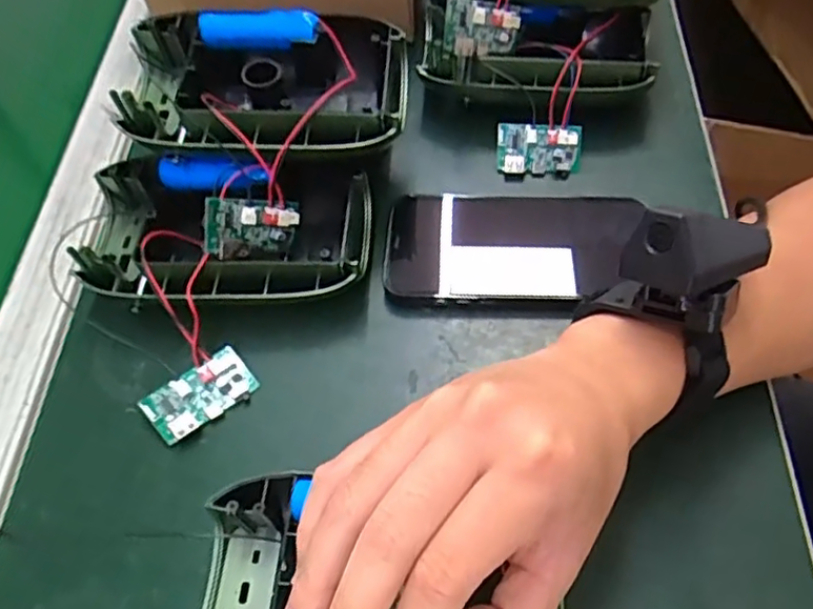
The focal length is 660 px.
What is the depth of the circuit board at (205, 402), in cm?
35.5
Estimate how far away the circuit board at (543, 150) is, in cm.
43.7
